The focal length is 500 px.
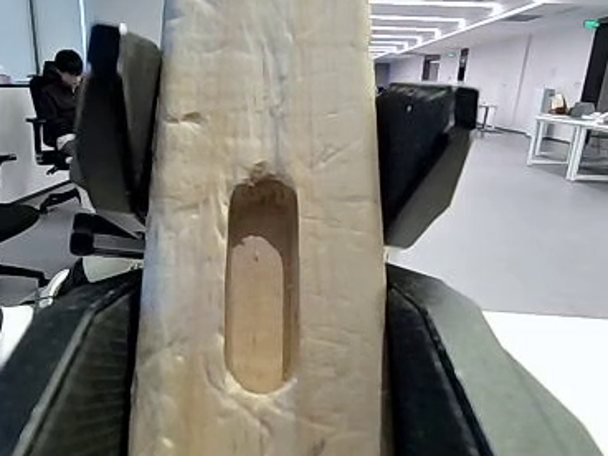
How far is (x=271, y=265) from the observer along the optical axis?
0.084m

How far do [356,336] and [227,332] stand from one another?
0.020 metres

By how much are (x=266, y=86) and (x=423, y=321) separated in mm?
49

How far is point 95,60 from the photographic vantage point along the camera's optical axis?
7.6cm

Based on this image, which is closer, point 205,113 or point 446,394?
point 446,394

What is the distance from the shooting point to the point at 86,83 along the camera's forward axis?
0.076m

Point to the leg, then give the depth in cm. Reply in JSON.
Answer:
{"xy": [263, 281], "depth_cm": 8.1}

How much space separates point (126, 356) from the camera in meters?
0.074

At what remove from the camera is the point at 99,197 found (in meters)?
0.088

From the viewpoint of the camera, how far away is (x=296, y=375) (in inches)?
2.86

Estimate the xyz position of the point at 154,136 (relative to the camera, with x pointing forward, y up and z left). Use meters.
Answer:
(0.089, 0.017, 0.027)

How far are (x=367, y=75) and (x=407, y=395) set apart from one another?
0.056 meters

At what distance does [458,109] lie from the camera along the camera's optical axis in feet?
0.245

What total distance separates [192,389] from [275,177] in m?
0.038

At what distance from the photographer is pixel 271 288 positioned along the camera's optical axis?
0.081 meters

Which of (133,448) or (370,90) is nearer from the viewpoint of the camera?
(133,448)

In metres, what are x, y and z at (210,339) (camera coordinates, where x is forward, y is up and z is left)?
(0.073, -0.017, 0.014)

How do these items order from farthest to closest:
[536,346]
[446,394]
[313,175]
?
[536,346] → [313,175] → [446,394]
